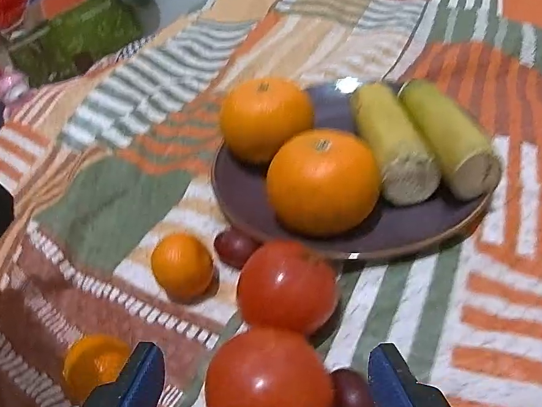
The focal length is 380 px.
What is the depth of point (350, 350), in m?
0.16
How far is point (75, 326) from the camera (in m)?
0.20
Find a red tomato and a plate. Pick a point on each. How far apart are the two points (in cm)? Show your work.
Red tomato: at (286, 287), depth ≈ 15.6 cm
Plate: at (395, 232), depth ≈ 20.1 cm
Gap across the image ≈ 6.9 cm
Depth gap = 20.1 - 15.6 = 4.5 cm
Distance = sqrt(gap across the image^2 + depth gap^2) = sqrt(6.9^2 + 4.5^2) = 8.2 cm
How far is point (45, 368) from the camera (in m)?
0.18
